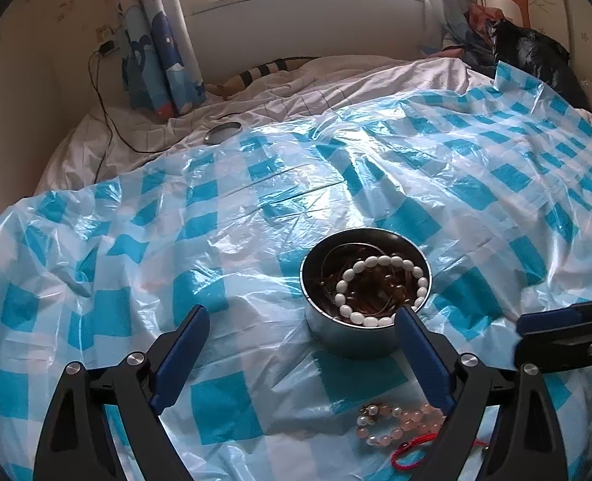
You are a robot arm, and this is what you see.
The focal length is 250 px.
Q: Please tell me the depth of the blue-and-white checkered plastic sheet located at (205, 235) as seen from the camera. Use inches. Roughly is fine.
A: 11
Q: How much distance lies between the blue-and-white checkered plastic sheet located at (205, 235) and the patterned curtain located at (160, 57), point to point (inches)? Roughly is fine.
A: 27
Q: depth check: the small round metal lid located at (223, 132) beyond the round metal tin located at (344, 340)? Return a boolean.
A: true
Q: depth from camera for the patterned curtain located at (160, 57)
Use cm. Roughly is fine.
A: 52
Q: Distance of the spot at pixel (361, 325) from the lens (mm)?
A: 160
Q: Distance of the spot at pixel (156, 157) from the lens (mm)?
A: 561
